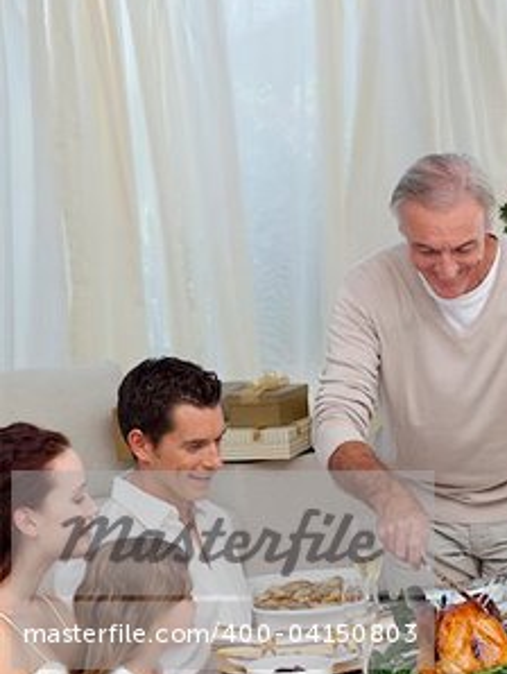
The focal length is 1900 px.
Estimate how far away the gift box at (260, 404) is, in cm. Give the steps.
Endpoints: (222, 408), (308, 401)
Actual size ≈ 26.9 cm
Size in the image = √((308 − 222)² + (408 − 401)²) = 86 px
Distance from the camera = focal length × actual size ÷ size in the image = 1900 × 26.9 ÷ 86 = 594.3 cm
